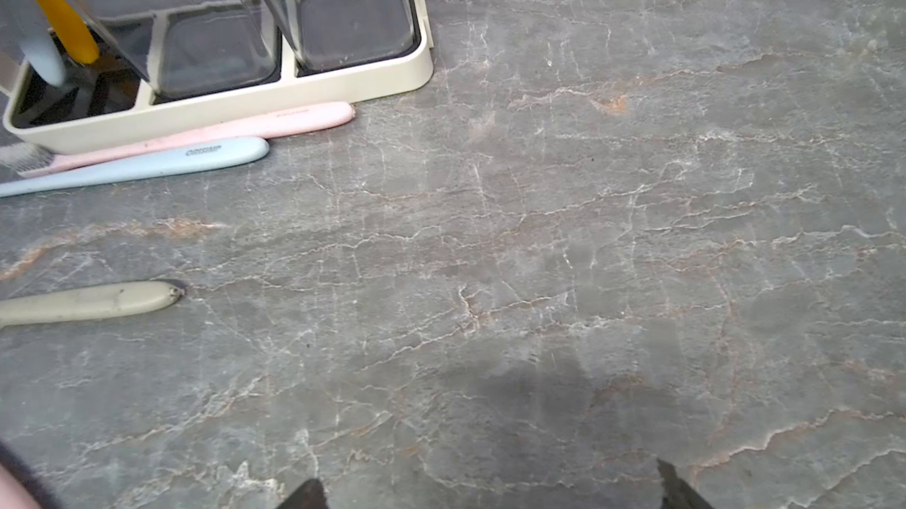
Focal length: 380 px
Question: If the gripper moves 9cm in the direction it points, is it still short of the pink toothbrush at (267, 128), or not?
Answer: yes

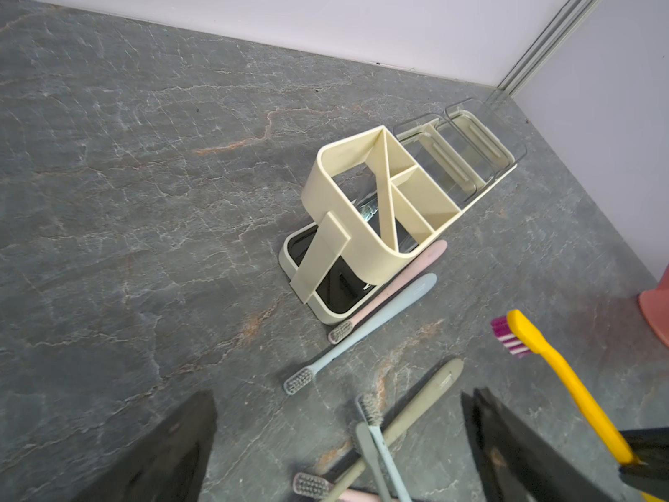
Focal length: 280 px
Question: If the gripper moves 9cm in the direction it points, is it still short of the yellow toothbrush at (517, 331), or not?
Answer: no

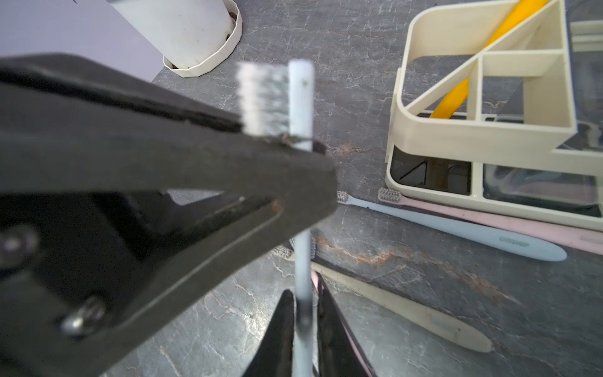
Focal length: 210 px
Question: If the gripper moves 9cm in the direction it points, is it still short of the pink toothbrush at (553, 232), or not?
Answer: no

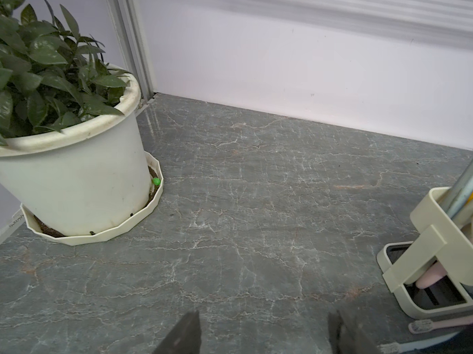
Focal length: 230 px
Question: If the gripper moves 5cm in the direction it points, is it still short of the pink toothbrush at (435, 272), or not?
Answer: yes

